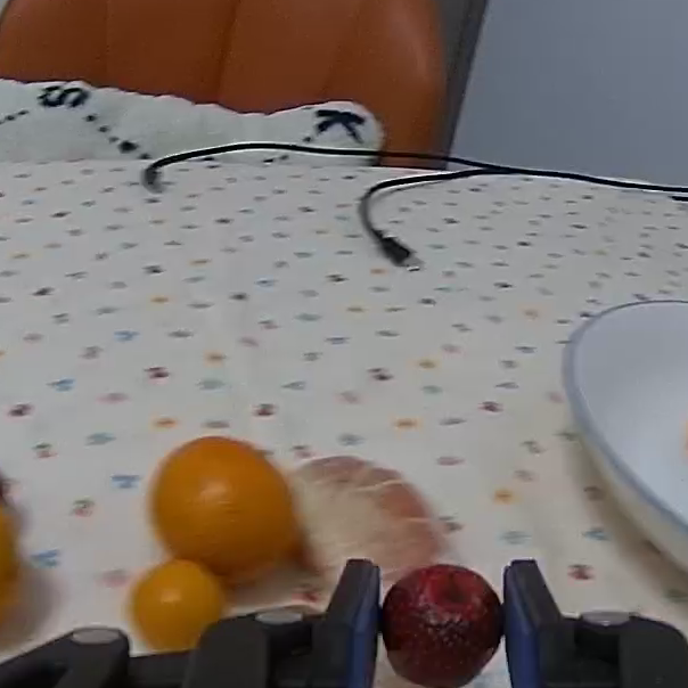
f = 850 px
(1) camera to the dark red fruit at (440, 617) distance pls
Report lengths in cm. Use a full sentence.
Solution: The distance between the lens and the dark red fruit at (440, 617) is 13.8 cm.
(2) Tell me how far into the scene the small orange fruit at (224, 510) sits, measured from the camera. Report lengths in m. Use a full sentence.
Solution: The small orange fruit at (224, 510) appears at a camera distance of 0.210 m.
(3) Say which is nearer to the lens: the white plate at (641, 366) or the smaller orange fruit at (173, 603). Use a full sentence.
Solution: Comparing how far the white plate at (641, 366) and the smaller orange fruit at (173, 603) are from the camera, the nearer is the smaller orange fruit.
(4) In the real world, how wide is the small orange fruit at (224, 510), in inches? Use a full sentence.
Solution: The estimated width of the small orange fruit at (224, 510) is 1.4 in.
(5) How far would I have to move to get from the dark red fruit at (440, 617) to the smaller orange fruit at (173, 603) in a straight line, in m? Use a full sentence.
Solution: As the crow flies, the dark red fruit at (440, 617) to the smaller orange fruit at (173, 603) is 0.086 m.
